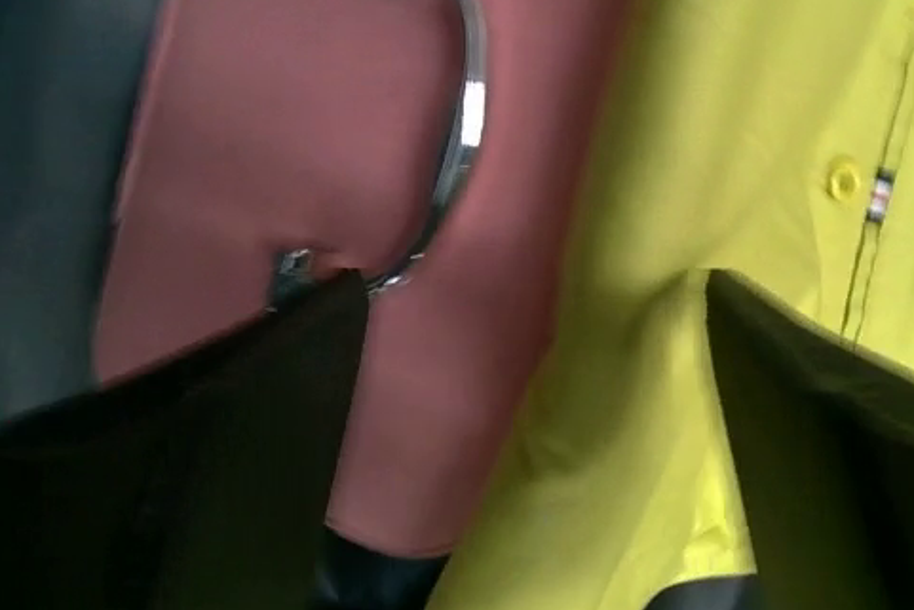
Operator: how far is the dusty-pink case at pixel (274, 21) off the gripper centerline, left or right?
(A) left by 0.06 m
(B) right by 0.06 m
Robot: (A) left by 0.06 m
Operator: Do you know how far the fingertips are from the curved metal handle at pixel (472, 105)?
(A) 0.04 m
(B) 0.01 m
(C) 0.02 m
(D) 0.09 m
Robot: (A) 0.04 m
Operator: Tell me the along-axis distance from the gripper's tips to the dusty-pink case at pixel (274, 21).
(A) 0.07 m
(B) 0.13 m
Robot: (A) 0.07 m
